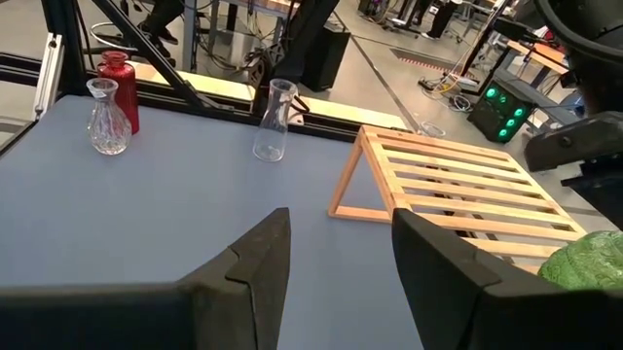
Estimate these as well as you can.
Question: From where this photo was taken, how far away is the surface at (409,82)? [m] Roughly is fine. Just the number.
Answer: 3.7

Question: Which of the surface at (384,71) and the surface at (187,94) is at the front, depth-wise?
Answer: surface at (187,94)

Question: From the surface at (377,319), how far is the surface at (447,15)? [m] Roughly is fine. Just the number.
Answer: 5.2

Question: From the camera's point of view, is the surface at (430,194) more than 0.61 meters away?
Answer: No

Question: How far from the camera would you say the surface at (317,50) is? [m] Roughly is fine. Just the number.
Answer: 2.6

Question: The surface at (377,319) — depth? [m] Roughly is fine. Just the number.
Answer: 0.4

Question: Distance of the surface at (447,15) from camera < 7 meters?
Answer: Yes

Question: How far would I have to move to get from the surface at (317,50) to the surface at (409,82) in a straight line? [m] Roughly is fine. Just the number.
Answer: 1.6

